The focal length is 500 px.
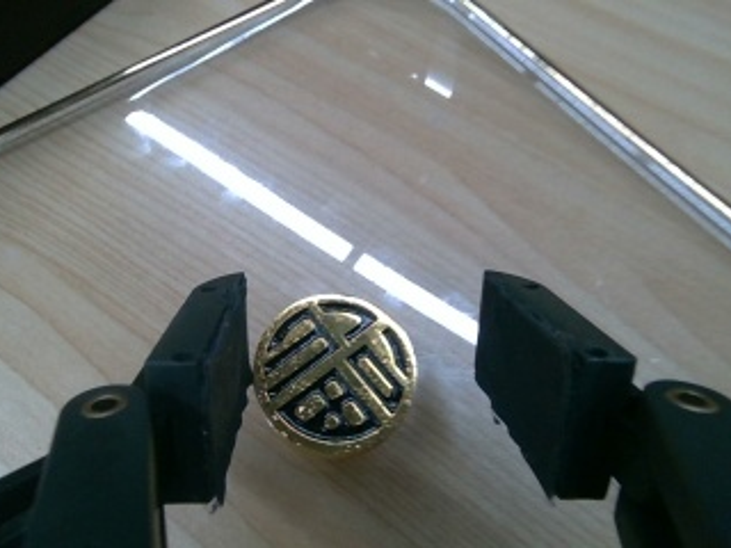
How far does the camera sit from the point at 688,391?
6.9cm

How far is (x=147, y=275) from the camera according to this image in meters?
0.135

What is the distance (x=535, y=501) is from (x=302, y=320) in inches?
2.90

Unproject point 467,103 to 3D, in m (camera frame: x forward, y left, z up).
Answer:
(0.172, -0.034, 0.058)

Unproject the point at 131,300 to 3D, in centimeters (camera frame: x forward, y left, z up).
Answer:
(13.1, 6.5, -0.7)

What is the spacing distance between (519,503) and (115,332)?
0.362ft

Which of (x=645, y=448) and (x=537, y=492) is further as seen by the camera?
(x=537, y=492)

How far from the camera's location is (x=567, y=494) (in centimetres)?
7.6

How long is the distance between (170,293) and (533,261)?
104mm

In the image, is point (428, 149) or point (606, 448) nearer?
point (606, 448)

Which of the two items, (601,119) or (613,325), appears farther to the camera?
(601,119)

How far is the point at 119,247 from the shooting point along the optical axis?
0.451ft

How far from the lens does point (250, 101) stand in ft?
0.541

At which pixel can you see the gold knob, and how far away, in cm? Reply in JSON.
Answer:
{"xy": [334, 373], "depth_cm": 9.1}

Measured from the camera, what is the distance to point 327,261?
5.60 inches

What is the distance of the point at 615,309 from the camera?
144 mm

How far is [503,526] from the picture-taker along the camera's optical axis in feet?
0.387
